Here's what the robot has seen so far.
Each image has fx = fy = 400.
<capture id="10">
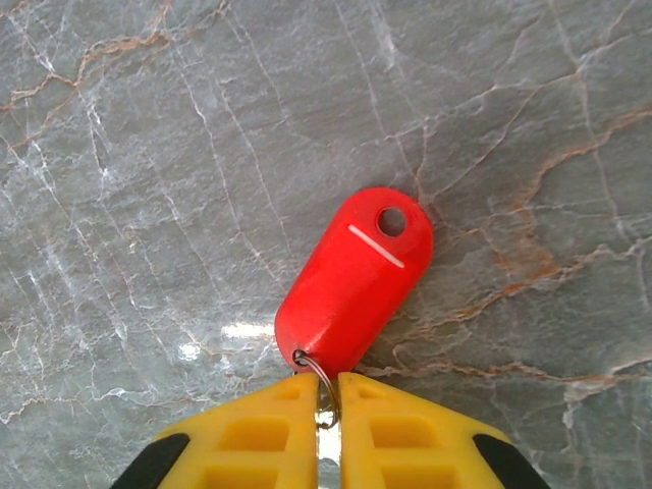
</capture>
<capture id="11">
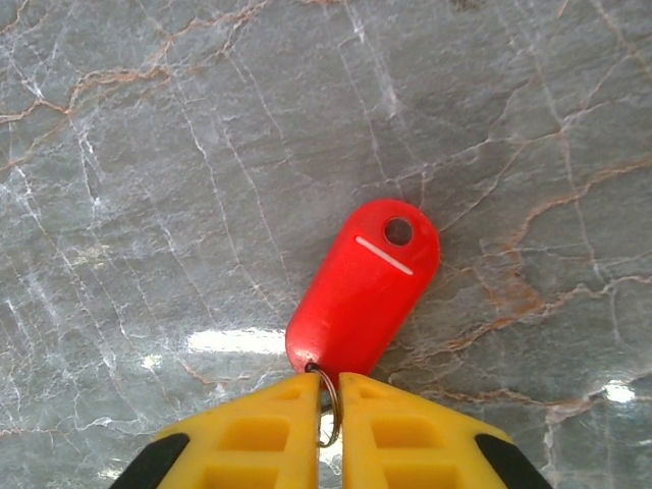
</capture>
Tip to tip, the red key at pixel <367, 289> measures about 4 centimeters.
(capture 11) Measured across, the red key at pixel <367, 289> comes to 2 centimeters.
